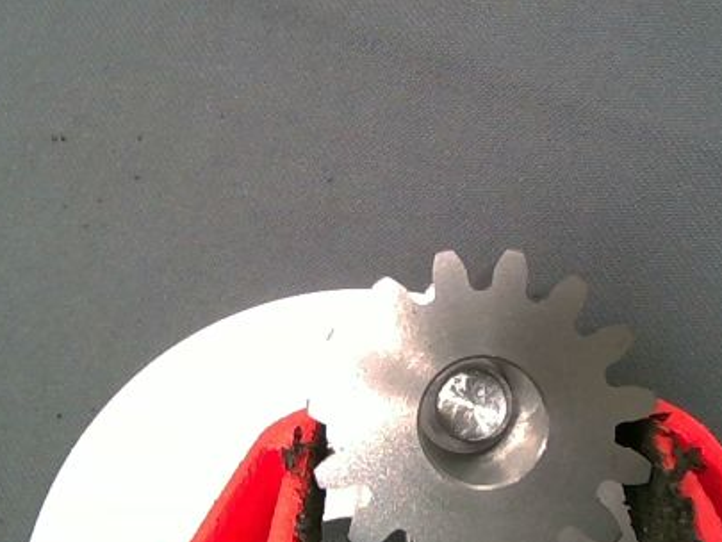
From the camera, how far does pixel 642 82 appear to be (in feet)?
0.451

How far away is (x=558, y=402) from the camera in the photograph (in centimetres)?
7.8

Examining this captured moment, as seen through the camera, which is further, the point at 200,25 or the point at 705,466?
the point at 200,25

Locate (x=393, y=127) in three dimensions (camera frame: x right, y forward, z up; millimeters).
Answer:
(7, 144, 30)

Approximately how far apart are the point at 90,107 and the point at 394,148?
0.068 metres

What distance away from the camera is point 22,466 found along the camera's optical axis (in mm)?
152

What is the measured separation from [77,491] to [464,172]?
102 mm

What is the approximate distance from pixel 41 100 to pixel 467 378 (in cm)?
12.1

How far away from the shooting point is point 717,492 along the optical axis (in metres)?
0.071

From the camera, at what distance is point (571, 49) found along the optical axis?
0.140m

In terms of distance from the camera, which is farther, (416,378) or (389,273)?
(389,273)

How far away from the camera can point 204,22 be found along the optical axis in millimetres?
150

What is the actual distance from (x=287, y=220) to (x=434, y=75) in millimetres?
44

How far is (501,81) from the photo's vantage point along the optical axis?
0.464 ft

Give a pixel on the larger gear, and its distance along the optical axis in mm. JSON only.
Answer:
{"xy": [478, 423], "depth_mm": 83}

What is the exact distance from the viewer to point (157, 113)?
0.495ft

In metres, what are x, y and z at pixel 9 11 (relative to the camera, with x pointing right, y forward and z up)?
(-0.078, 0.156, 0.058)

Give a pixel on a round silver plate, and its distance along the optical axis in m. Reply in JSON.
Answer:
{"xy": [193, 469], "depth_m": 0.140}

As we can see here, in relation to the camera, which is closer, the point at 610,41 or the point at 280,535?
the point at 280,535
